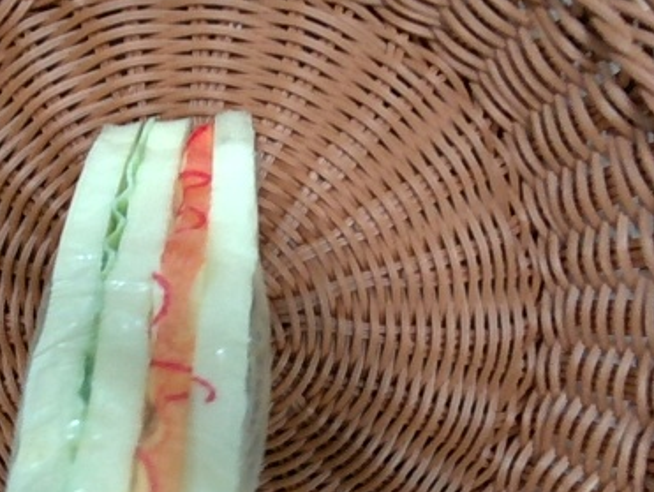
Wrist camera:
The camera's distance to point x=330, y=131 comes out to 221mm.
Between point x=445, y=223 and point x=196, y=362, the one that lies farther from the camera is point x=445, y=223.
A string stretched from point x=503, y=291 to point x=334, y=404 would measure 67mm.
The distance between the lens and point x=503, y=291 is 231mm.
In camera coordinates, point x=175, y=244 has a depth of 168mm.
Measured from the camera, the farther of point x=334, y=404 and point x=219, y=216 is point x=334, y=404.
The Euclidean distance from point x=219, y=216 to point x=330, y=131 measures 62mm.
